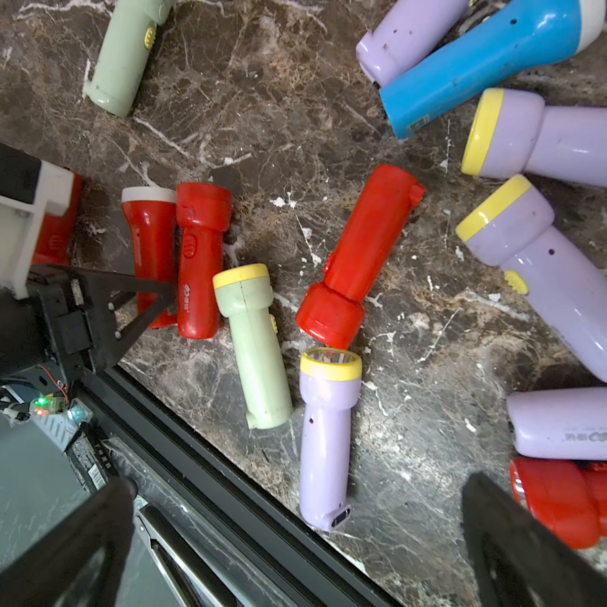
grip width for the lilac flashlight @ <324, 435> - 4cm
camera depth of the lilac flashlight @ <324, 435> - 24cm
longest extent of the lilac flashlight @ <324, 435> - 13cm
